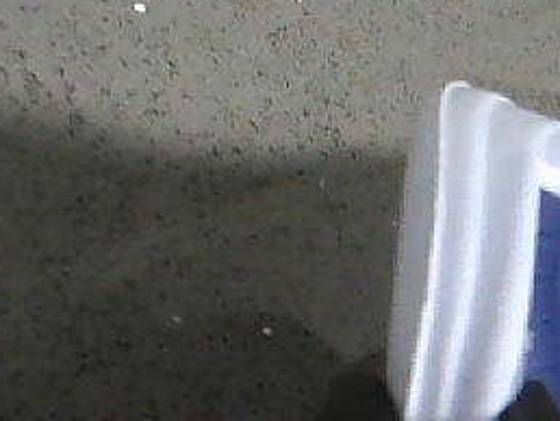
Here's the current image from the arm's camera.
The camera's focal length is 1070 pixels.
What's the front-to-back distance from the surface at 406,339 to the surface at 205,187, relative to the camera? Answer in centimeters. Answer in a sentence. Along the optical axis, the surface at 205,187 is offset behind the surface at 406,339 by 23.1 centimetres.
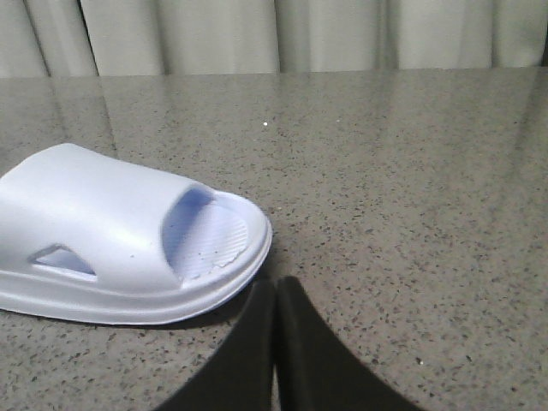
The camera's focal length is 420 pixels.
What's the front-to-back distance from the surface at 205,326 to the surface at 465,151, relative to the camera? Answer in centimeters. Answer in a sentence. Along the optical axis, the surface at 465,151 is offset behind the surface at 205,326 by 15.5 centimetres.
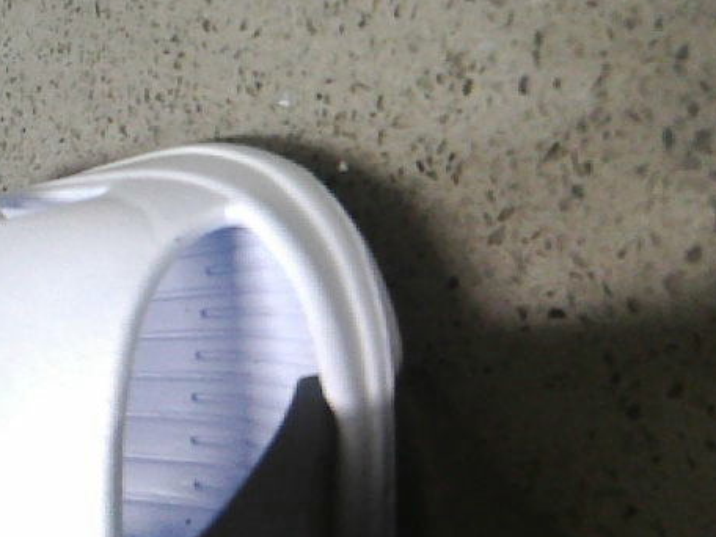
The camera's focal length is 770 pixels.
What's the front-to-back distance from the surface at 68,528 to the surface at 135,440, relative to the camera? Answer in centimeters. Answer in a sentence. Along the optical axis, the surface at 135,440 is offset behind the surface at 68,528 by 4.2 centimetres.
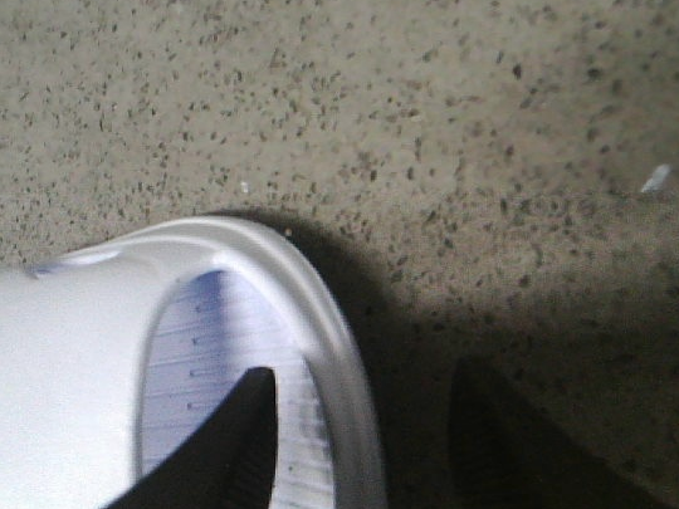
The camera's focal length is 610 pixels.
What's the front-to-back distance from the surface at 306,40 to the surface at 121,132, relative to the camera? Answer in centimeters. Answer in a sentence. Along the optical axis, the surface at 121,132 is offset behind the surface at 306,40 by 4.3 centimetres.
